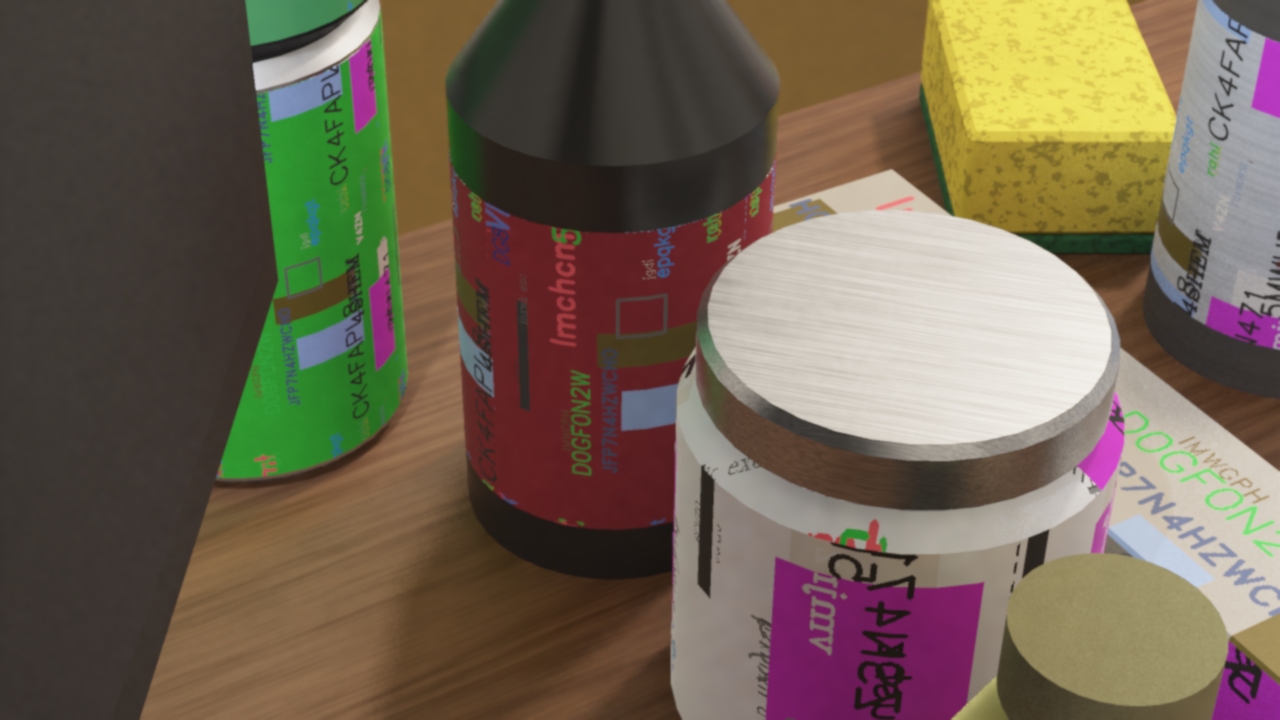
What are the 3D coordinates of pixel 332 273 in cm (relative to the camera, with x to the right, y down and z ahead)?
(-6.8, -1.9, 46.1)

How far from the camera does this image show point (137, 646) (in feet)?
0.877

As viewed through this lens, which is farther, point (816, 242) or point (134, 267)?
point (816, 242)

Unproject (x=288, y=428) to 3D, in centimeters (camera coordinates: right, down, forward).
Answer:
(-8.1, 1.6, 47.7)

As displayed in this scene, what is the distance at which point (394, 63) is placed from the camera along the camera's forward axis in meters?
2.588

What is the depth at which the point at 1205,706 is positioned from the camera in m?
0.279

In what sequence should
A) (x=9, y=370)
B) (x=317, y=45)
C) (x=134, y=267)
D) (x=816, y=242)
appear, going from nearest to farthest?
(x=9, y=370) < (x=134, y=267) < (x=816, y=242) < (x=317, y=45)

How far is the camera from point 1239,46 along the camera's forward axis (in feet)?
1.564

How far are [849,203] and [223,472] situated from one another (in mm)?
168

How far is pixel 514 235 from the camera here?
1.363 ft

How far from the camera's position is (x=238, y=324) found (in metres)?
0.318

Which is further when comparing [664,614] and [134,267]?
[664,614]

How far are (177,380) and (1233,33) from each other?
290mm

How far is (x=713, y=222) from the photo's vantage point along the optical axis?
0.415 m

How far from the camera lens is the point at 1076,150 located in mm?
549

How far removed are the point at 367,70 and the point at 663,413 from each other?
0.322ft

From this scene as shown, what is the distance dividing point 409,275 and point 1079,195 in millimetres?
182

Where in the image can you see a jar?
(880,464)
